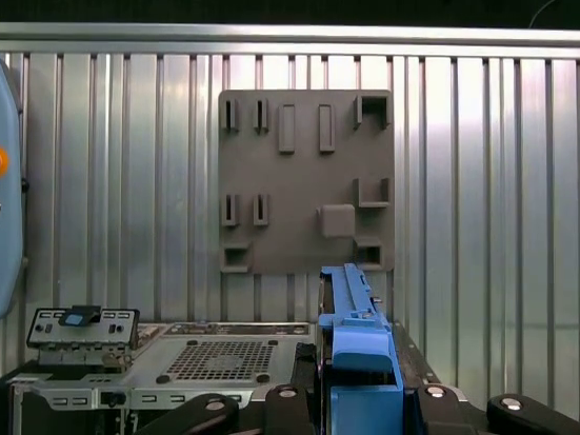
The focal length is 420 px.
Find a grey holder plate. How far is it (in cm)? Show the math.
Pixel: (307, 156)
Endpoints: (306, 91), (306, 271)
Span in pixels = 271 - 91 = 180 px
Real span ≈ 21.2 cm
Distance = focal length · real span / span in pixels = 420 · 21.2 / 180 = 49.5 cm
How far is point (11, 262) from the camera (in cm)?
44.3
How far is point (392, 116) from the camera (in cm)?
49.4
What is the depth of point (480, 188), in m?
0.510
